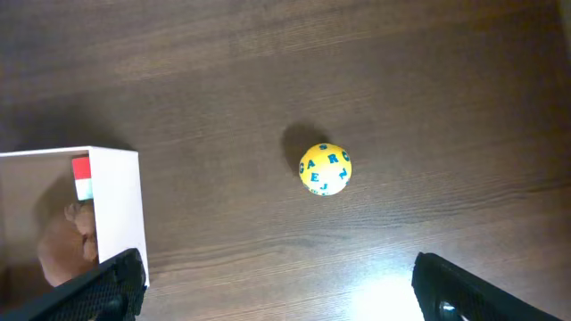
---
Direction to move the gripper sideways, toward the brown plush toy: left.
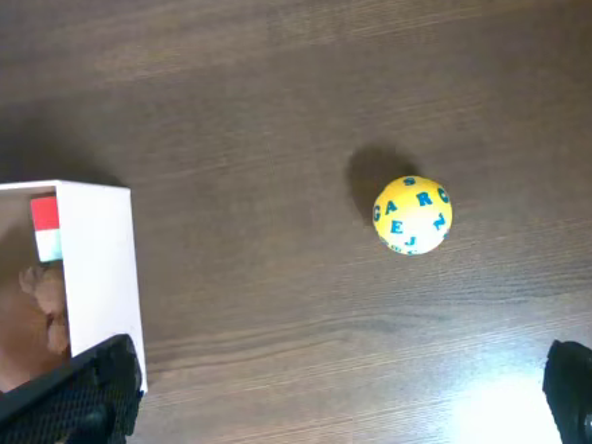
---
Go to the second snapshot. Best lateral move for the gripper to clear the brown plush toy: right.
